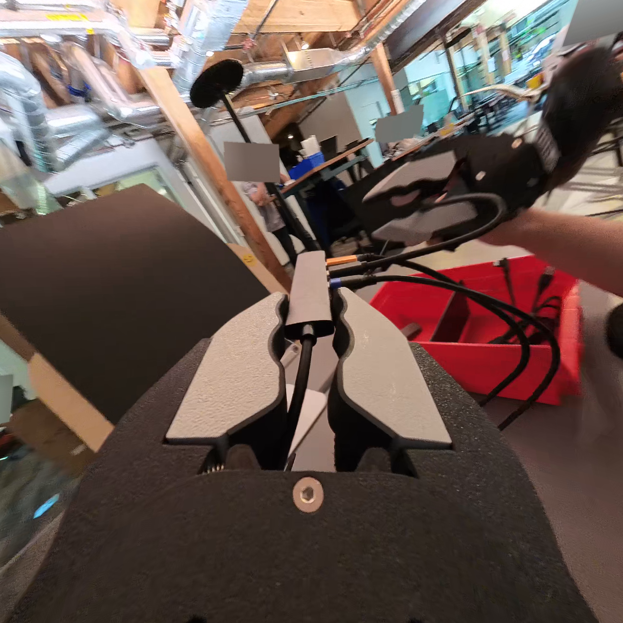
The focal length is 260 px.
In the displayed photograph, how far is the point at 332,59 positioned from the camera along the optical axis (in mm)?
4593

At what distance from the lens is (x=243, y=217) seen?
298.9cm

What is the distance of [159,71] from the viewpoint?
8.153ft

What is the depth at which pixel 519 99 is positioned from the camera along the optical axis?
5.250 ft

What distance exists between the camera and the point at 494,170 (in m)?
0.239

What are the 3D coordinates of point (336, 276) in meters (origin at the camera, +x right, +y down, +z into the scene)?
(0.016, -0.021, 0.162)

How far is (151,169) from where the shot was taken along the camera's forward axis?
3.684 meters

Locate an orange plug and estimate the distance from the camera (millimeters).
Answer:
[341, 260], 173 millimeters

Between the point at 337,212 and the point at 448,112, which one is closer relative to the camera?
the point at 337,212

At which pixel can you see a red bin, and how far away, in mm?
(489,354), 305 mm

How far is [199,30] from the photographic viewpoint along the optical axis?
2.259 m

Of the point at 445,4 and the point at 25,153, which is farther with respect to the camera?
the point at 445,4

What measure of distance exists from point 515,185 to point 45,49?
14.289 ft

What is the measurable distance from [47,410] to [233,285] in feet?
10.020

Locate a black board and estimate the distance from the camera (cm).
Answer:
[111, 296], 37.1 cm

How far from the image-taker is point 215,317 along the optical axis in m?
0.413

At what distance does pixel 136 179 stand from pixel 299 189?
8.904 ft

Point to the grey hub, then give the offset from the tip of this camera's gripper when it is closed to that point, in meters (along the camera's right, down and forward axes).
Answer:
(308, 290), offset (0.000, -0.002, -0.010)

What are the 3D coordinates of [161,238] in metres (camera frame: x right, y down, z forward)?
(-0.253, -0.122, 0.440)

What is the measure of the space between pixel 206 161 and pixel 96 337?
3.011m

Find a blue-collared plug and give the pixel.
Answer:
(337, 282)

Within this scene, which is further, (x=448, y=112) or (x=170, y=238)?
(x=448, y=112)
